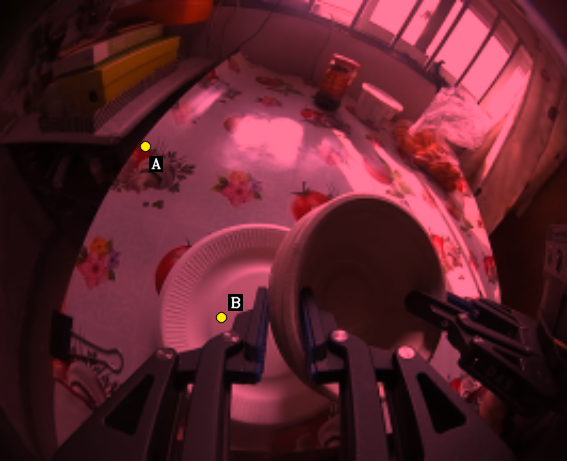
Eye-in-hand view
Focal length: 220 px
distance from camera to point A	225 millimetres
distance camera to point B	166 millimetres
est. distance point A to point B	233 millimetres
